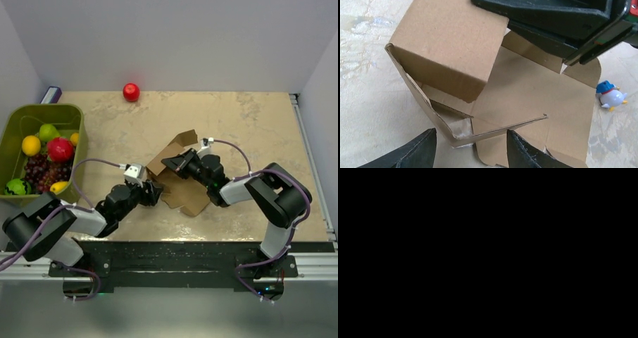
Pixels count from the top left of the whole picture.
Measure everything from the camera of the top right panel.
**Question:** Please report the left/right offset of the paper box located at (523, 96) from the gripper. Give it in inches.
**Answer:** Right by 2.5 in.

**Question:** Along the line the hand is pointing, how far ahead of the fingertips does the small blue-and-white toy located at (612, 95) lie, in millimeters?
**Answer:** 117 mm.

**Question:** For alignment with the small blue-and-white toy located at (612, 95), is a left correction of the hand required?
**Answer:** No.

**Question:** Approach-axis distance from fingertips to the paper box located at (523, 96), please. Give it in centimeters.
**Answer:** 9.2 cm.

